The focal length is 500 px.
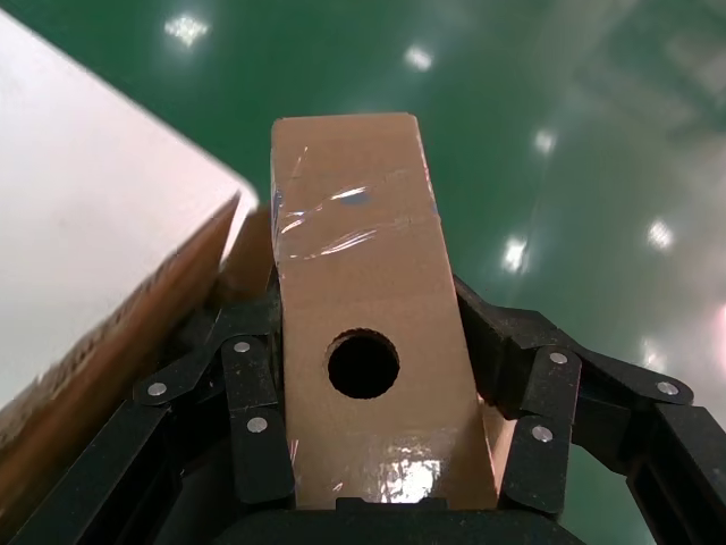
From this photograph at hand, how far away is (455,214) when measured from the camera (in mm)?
724

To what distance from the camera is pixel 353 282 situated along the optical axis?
142mm

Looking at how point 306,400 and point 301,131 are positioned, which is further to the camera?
point 301,131

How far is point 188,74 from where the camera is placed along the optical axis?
25.80 inches

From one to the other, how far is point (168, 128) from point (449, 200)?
0.396 m

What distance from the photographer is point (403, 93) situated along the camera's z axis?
0.785 m

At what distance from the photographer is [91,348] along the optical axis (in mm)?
316

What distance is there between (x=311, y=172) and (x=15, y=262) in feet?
1.523

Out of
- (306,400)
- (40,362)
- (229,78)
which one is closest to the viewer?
(306,400)

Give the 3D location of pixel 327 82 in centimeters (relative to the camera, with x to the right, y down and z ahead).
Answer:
(-5.5, -28.3, 73.8)

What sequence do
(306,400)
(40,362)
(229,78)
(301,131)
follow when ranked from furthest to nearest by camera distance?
(229,78)
(40,362)
(301,131)
(306,400)

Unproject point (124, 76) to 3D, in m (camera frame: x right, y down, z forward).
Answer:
(-0.307, -0.251, 0.617)

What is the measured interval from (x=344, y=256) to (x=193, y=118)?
56.3cm

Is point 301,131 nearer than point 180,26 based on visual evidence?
Yes

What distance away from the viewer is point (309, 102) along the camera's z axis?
27.80 inches

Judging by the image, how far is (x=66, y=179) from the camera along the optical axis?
0.533 meters

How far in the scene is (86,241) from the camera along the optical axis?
51.3 centimetres

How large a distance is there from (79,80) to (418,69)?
19.83 inches

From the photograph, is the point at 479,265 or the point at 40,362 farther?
the point at 479,265

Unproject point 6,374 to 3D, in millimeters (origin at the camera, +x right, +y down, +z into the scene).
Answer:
(-333, 95, 437)

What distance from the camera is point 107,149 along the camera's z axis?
565 mm
